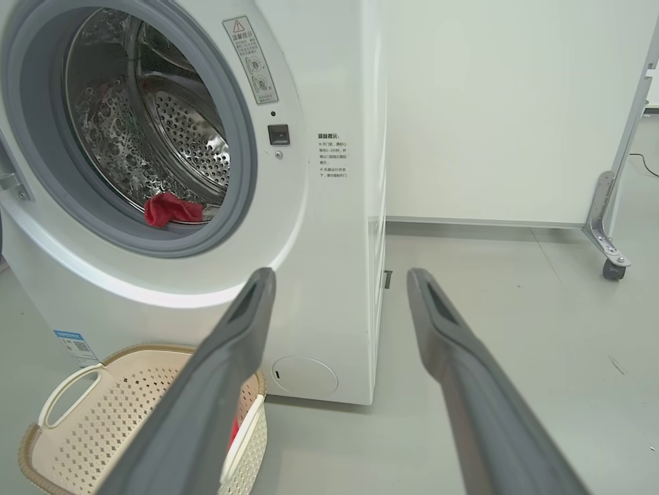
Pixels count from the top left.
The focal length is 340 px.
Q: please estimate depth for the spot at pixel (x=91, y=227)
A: 0.466 metres
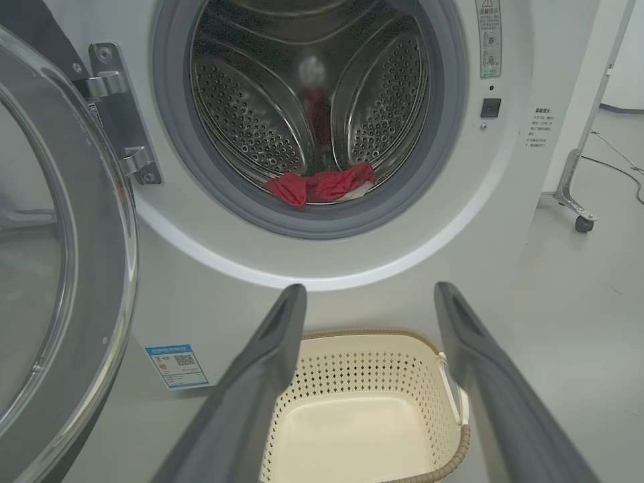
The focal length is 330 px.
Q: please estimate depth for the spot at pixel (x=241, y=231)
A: 0.431 metres
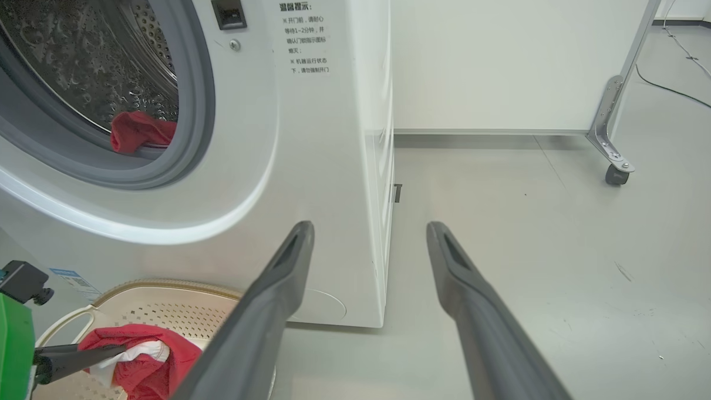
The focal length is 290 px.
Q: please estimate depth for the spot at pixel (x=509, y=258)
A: 0.567 metres
